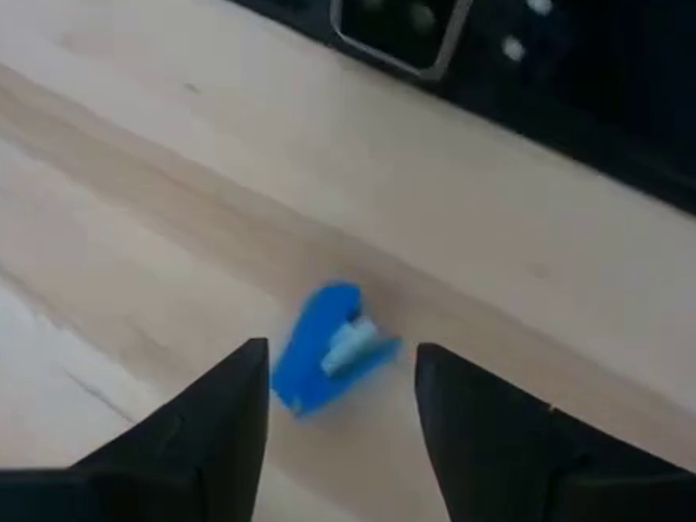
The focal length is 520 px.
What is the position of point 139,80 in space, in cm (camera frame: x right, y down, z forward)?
(-8.2, -7.1, 19.7)

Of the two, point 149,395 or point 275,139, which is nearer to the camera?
point 149,395

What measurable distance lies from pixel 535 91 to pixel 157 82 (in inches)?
5.61

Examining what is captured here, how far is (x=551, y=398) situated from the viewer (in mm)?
161

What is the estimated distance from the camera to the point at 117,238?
172mm

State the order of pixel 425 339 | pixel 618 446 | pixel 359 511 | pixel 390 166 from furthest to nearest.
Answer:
pixel 390 166 > pixel 425 339 > pixel 359 511 > pixel 618 446

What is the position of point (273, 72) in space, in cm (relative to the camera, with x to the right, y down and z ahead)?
(-2.9, -7.4, 20.2)

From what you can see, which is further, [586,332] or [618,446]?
[586,332]

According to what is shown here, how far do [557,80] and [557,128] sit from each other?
0.019 m

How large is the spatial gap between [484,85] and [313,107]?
0.063 metres

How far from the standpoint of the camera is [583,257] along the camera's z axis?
0.587 ft

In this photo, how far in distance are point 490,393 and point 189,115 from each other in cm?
15.7

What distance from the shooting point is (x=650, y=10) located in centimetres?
20.5

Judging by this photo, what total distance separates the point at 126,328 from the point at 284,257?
0.185ft

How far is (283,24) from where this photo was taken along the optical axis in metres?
0.211

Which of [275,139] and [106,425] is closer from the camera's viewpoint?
[106,425]

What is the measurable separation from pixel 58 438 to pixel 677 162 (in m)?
0.220

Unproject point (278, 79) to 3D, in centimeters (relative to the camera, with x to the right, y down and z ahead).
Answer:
(-2.7, -7.1, 20.1)

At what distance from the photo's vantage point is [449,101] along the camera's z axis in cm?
19.8

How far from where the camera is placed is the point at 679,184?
0.608 ft

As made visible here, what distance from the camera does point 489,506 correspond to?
76 mm

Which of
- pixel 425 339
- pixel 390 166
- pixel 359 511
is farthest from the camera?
pixel 390 166

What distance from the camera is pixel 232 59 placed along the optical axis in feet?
0.666
